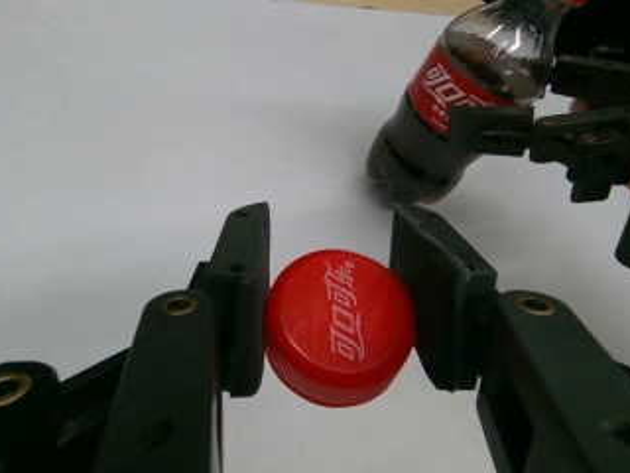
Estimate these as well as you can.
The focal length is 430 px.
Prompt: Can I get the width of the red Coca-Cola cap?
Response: 3.1 cm.

